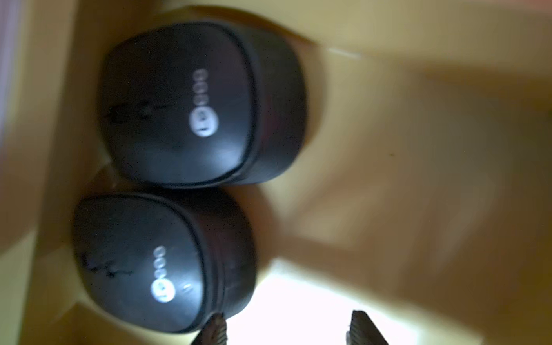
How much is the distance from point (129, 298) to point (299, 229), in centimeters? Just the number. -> 7.6
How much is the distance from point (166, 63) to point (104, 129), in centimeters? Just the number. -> 3.9
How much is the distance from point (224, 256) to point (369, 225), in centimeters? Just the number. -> 6.1
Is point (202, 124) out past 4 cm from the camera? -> yes
